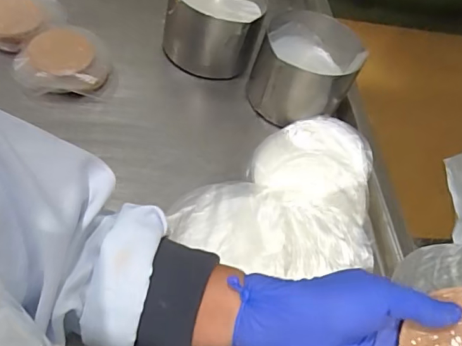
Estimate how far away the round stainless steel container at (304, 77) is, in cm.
65.0
